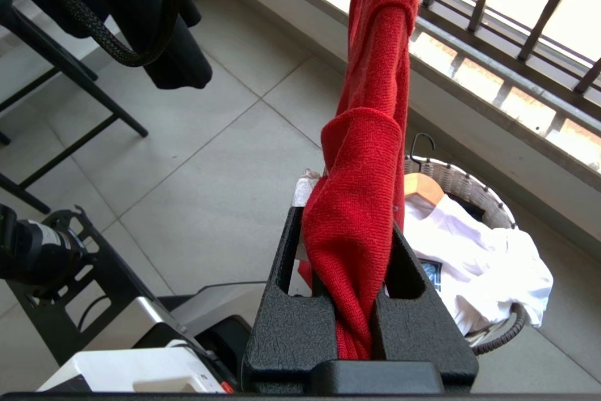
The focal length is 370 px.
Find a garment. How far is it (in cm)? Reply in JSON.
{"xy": [496, 272], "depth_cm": 57.2}
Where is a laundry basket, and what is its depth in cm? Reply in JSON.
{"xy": [458, 182], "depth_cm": 67.7}
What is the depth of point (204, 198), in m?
1.10
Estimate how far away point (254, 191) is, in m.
1.07
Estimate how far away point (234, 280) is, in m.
0.98
